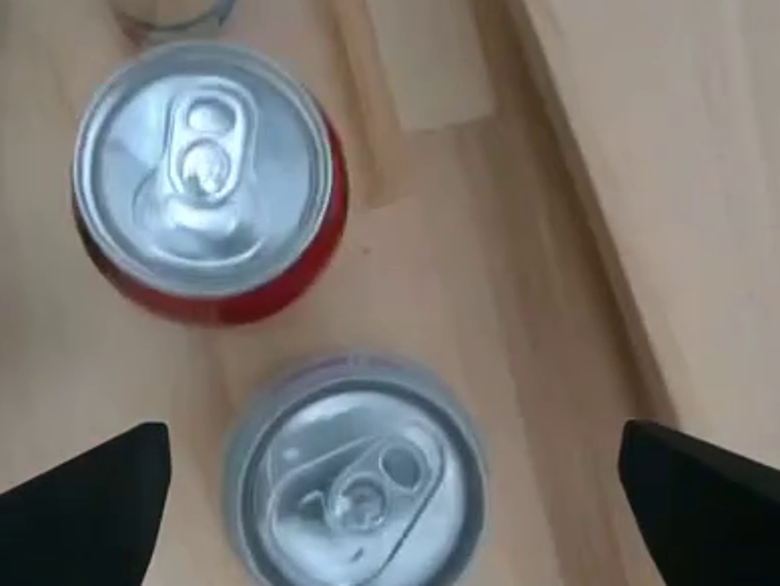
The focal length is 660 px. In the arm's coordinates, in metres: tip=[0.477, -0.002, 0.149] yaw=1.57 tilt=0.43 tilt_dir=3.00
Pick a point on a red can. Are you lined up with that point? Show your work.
Red can: at (209, 179)
Where the gripper would land: (378, 427)
Offset right in the image ~ -0.036 m
Offset up in the image ~ 0.051 m
Image right, in the arm's axes = (cos(yaw), sin(yaw)) = (cos(1.57), sin(1.57)) = (0.001, 1.000)
Image up, in the arm's axes = (-sin(yaw), cos(yaw)) = (-1.000, 0.001)
Move = offset right * image right + offset up * image up = -0.036 * (0.001, 1.000) + 0.051 * (-1.000, 0.001) = (-0.051, -0.036) m
New position = tip + move = (0.477, -0.002) + (-0.051, -0.036) = (0.426, -0.038) m
Distance to move = sqrt((-0.051)**2 + (-0.036)**2) = 0.062 m
Lined up (within 0.02 m)? 0.062 >= 0.02, so no
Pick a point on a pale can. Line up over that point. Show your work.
Pale can: at (355, 484)
Where the gripper would land: (378, 427)
Offset right in the image ~ -0.005 m
Offset up in the image ~ -0.012 m
Image right, in the arm's axes = (cos(yaw), sin(yaw)) = (cos(1.57), sin(1.57)) = (0.001, 1.000)
Image up, in the arm's axes = (-sin(yaw), cos(yaw)) = (-1.000, 0.001)
Move = offset right * image right + offset up * image up = -0.005 * (0.001, 1.000) + (-0.012) * (-1.000, 0.001) = (0.012, -0.005) m
New position = tip + move = (0.477, -0.002) + (0.012, -0.005) = (0.489, -0.007) m
Distance to move = sqrt(0.012**2 + (-0.005)**2) = 0.013 m
Lined up already (within 0.02 m)? 0.013 < 0.02, so yes
